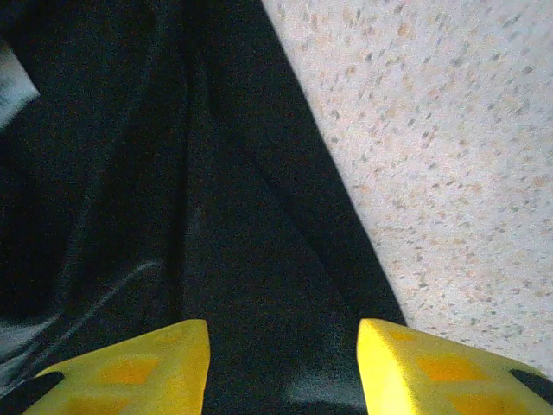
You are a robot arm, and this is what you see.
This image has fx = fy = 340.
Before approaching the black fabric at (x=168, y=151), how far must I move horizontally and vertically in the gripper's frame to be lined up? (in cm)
left by 5.1 and up by 2.9
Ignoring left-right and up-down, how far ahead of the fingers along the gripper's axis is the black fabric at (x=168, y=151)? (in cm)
8.0
